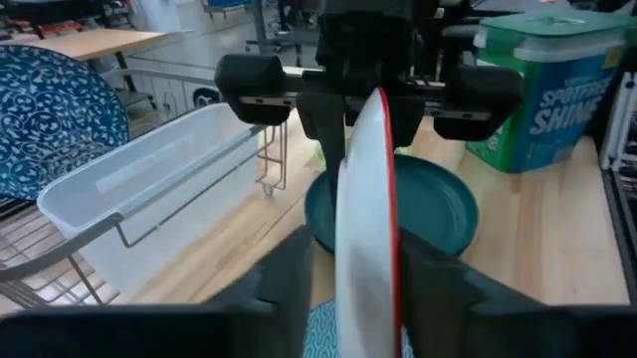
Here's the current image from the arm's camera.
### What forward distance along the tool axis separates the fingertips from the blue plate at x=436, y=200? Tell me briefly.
Estimated 0.270 m.

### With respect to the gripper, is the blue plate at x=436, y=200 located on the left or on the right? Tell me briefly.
Right!

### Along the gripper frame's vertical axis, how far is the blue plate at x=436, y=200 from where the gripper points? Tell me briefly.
Go 0.101 m down.

